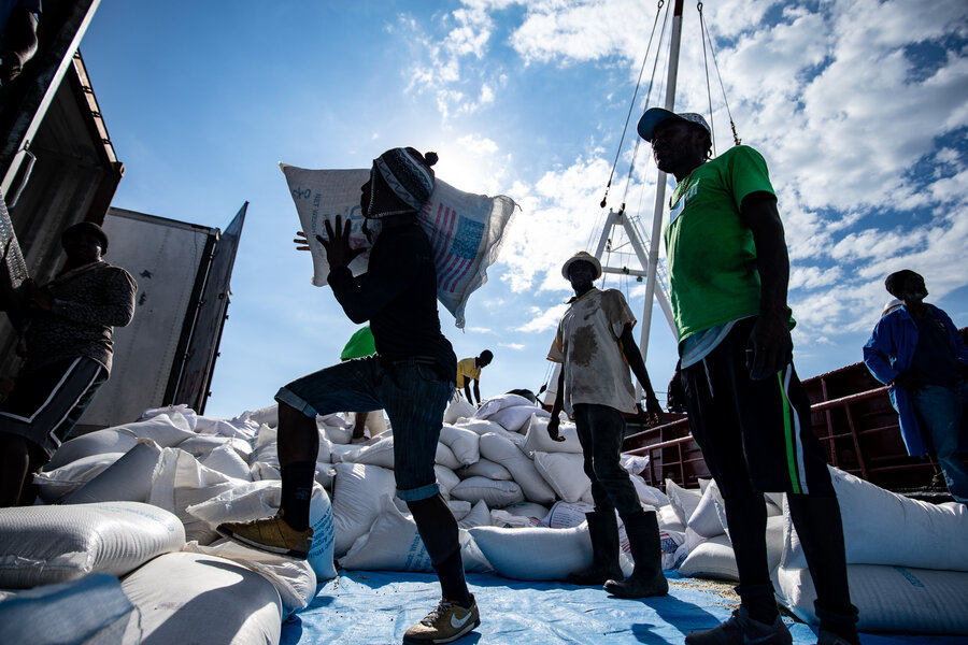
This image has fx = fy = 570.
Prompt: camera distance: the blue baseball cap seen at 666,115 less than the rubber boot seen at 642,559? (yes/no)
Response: yes

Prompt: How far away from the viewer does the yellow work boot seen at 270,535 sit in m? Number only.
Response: 1.73

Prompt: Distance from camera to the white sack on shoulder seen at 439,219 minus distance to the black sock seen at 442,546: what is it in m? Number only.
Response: 0.28

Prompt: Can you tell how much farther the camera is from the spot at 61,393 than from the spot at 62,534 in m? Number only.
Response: 0.96

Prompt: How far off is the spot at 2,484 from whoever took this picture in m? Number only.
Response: 2.04

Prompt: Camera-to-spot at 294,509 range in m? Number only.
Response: 1.79

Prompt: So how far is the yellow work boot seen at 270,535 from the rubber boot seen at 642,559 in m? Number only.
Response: 1.62

